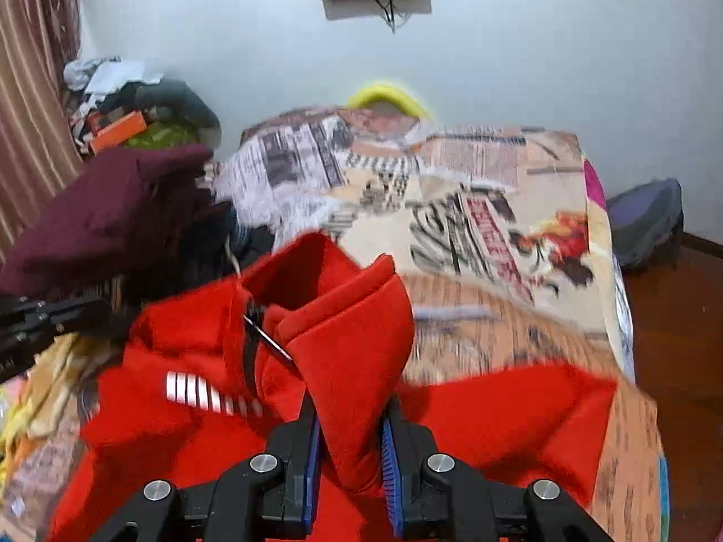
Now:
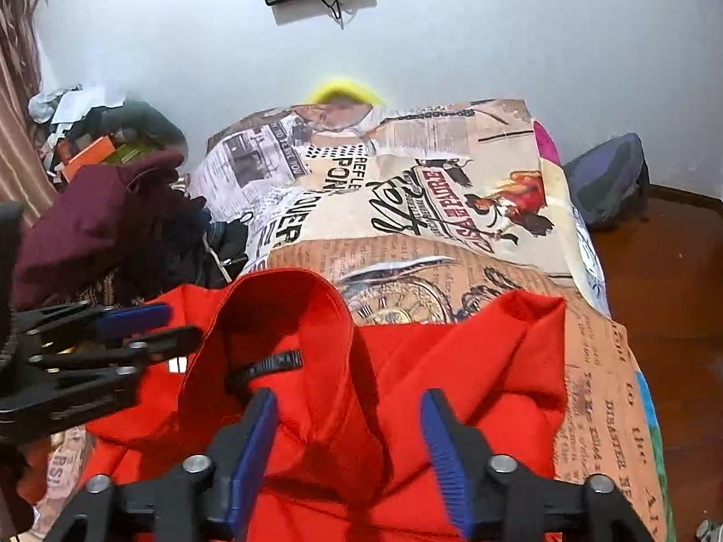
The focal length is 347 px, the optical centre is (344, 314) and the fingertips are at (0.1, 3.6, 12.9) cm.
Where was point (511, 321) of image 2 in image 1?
[553, 394]
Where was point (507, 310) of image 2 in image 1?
[550, 383]
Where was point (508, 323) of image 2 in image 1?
[549, 395]
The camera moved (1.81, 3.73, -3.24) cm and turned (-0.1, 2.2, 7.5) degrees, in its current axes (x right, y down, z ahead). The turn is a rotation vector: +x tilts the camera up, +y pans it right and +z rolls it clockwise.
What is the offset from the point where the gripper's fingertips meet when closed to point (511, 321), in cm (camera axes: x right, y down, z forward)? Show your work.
In image 1: (553, 394)
Lens distortion: too large to triangulate
Depth by eye ≈ 21.8 cm
Right of the camera ≈ 11.4 cm
Down from the camera ≈ 0.5 cm
From the fingertips = (right, down, depth) - fingertips = (11.4, 0.5, 21.8) - (0.1, 3.6, 12.9) = (11.3, -3.1, 8.9) cm
Between the fingers? no
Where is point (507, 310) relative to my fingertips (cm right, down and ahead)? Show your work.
In image 1: (550, 383)
Lens distortion: too large to triangulate
Depth by eye ≈ 22.4 cm
Right of the camera ≈ 11.4 cm
Down from the camera ≈ -0.3 cm
From the fingertips = (right, down, depth) - fingertips = (11.4, -0.3, 22.4) - (0.1, 3.6, 12.9) = (11.3, -3.9, 9.5) cm
Between the fingers? no
